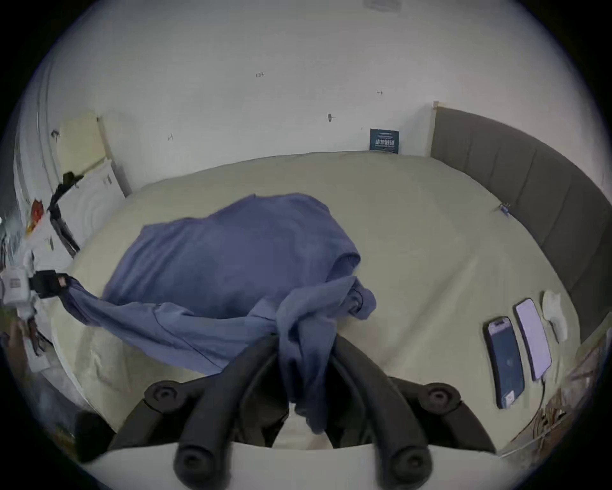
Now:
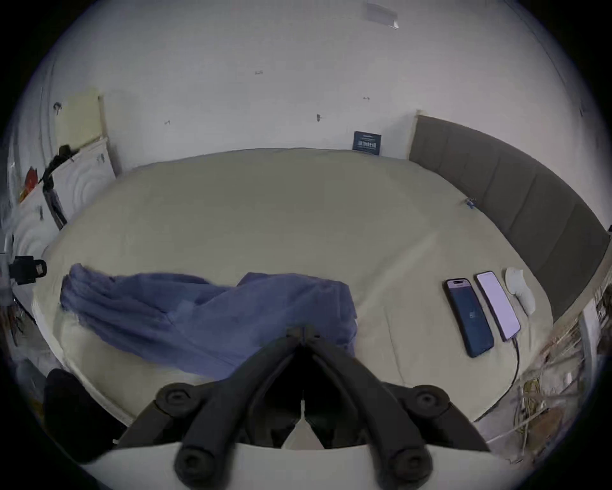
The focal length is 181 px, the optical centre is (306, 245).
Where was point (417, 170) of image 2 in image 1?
[442, 169]
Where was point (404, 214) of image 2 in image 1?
[439, 234]
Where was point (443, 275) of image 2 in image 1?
[482, 312]
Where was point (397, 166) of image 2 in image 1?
[421, 166]
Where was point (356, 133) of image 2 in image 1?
[372, 131]
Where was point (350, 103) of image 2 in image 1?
[362, 99]
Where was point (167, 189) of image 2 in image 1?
[173, 214]
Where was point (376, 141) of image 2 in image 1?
[394, 138]
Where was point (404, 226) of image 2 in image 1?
[441, 252]
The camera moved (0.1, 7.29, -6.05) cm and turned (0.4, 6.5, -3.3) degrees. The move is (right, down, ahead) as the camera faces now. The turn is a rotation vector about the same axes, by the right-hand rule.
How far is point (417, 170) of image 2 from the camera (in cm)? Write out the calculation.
Same point in image 1: (442, 169)
Lens distortion: too large to triangulate
Depth ~ 71.3 cm
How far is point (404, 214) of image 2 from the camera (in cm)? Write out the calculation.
Same point in image 1: (439, 234)
Lens distortion: too large to triangulate
Depth ~ 41.7 cm
